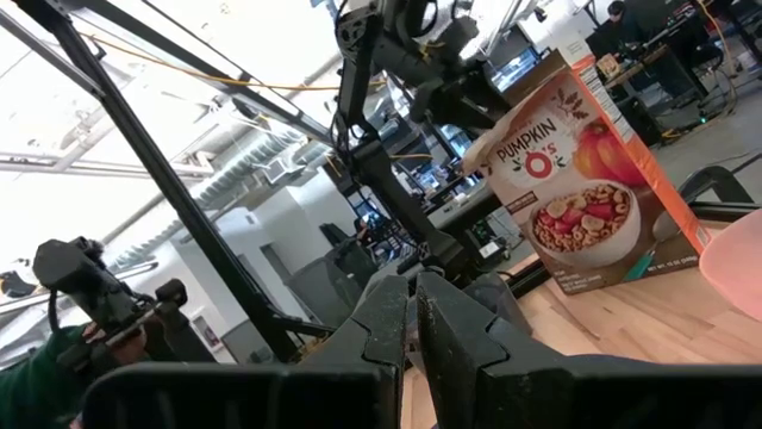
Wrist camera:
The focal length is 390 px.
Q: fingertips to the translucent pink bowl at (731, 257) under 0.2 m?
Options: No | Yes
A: No
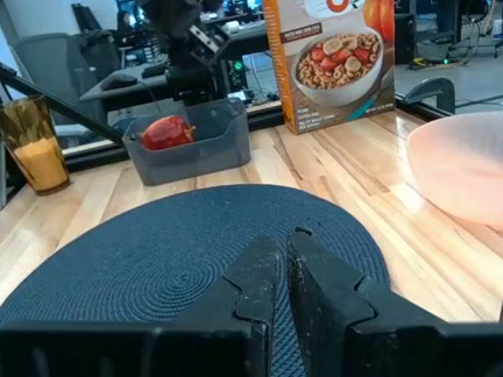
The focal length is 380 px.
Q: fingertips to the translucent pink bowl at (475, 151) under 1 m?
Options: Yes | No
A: Yes
